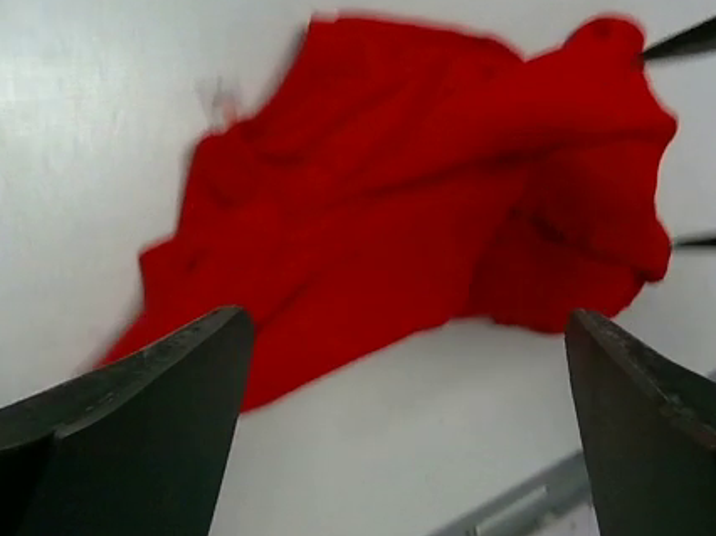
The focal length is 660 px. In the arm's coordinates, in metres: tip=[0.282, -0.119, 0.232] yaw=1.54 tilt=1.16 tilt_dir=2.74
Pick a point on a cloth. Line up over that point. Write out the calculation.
Cloth: pixel (429, 175)
Spot straight below the gripper: (131, 330)
Offset right in the image ≈ 0.152 m
Offset up in the image ≈ 0.094 m
Image right, in the arm's axes = (cos(yaw), sin(yaw)) = (cos(1.54), sin(1.54)) = (0.031, 1.000)
Image up, in the arm's axes = (-sin(yaw), cos(yaw)) = (-1.000, 0.031)
Move = offset right × image right + offset up × image up = 0.152 × (0.031, 1.000) + 0.094 × (-1.000, 0.031) = (-0.089, 0.155) m
Goal = tip + move = (0.282, -0.119) + (-0.089, 0.155) = (0.193, 0.036) m
Distance to move = √((-0.089)² + 0.155²) = 0.179 m
Lined up before moving (within 0.02 m)? 0.179 ≥ 0.02, so no
